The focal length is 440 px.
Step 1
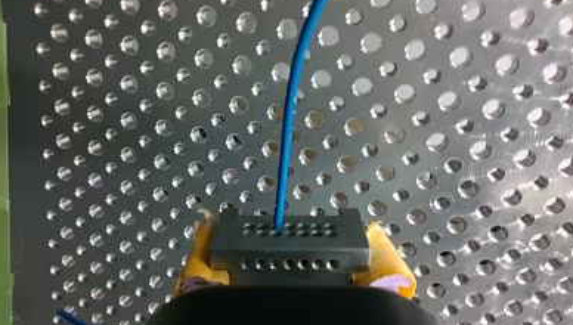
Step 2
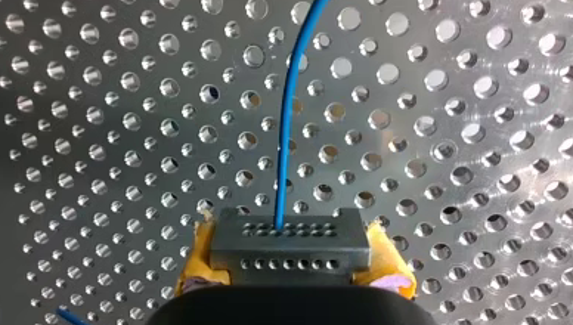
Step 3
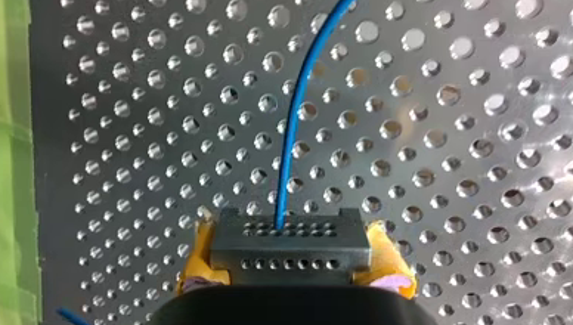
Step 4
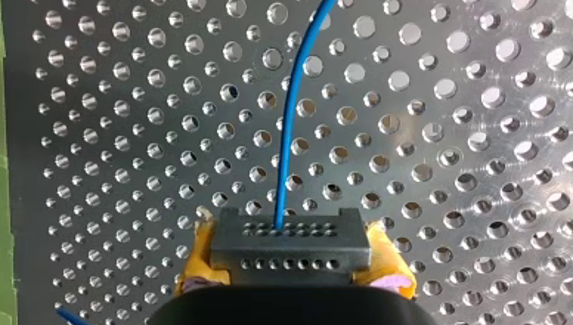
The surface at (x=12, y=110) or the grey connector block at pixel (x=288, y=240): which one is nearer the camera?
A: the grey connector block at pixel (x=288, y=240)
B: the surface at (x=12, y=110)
A
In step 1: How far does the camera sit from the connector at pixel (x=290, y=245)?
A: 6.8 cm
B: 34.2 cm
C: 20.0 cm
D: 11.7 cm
D
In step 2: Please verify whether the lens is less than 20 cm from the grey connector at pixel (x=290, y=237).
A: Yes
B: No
A
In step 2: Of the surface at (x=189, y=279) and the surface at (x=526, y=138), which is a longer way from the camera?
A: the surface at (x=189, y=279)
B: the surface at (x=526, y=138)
B
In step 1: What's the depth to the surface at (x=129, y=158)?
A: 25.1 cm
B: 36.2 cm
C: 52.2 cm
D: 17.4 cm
A
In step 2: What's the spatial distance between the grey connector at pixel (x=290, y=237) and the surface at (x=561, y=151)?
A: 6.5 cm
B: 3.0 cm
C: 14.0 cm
C
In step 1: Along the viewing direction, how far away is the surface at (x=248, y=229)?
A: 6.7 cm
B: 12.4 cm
B
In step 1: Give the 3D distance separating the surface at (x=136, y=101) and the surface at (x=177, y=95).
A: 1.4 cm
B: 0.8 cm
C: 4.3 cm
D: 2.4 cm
D
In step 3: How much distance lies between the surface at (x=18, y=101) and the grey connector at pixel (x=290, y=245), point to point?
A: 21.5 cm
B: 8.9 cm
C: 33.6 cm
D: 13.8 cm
A
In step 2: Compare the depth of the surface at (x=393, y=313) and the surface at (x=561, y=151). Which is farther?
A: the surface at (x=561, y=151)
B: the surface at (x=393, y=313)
A
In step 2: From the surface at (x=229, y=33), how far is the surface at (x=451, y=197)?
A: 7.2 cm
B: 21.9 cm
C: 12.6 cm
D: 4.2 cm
C
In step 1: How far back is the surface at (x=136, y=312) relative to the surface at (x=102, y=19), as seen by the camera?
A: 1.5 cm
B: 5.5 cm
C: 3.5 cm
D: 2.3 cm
B
